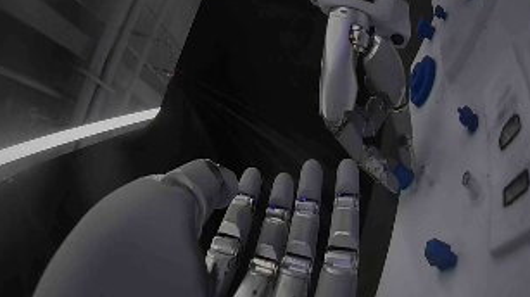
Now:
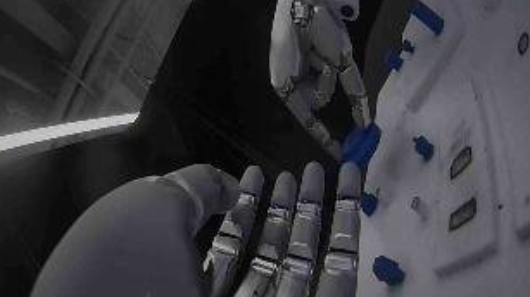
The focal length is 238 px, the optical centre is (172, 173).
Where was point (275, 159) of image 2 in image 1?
[305, 147]
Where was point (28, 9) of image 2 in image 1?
[43, 15]
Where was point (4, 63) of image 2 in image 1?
[23, 70]
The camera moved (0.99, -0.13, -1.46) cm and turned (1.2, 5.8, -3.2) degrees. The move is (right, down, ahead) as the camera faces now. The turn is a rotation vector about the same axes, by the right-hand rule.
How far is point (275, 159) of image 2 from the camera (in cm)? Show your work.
In image 1: (305, 147)
Lens distortion: too large to triangulate
Estimated depth ≈ 110.9 cm
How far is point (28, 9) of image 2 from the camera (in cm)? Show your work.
In image 1: (43, 15)
Lens distortion: too large to triangulate
Estimated depth ≈ 167.0 cm
